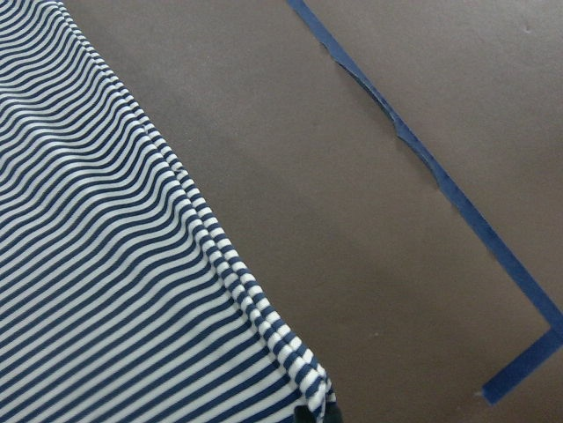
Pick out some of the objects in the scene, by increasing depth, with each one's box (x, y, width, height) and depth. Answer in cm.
1. striped fabric shirt: [0, 0, 335, 423]; 19.3 cm
2. blue tape strip: [287, 0, 276, 403]; 21.4 cm

